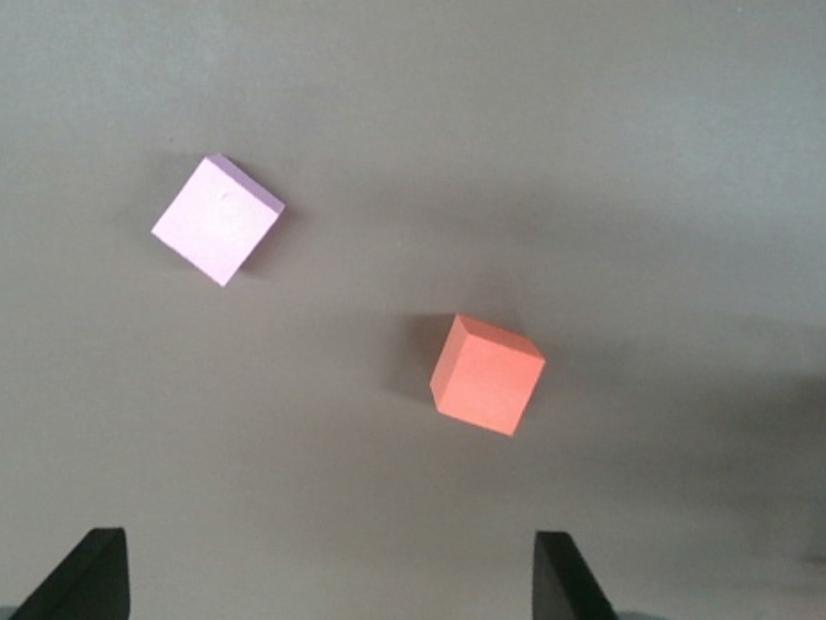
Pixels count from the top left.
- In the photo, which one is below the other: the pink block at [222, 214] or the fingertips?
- The fingertips appear below the pink block at [222, 214] in the photo.
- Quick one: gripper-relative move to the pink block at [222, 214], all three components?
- Shift 9 centimetres left, 10 centimetres up and 30 centimetres forward.
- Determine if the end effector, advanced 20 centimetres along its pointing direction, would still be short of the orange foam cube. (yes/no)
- Yes.
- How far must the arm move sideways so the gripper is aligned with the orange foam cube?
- Best guess: 9 centimetres right.
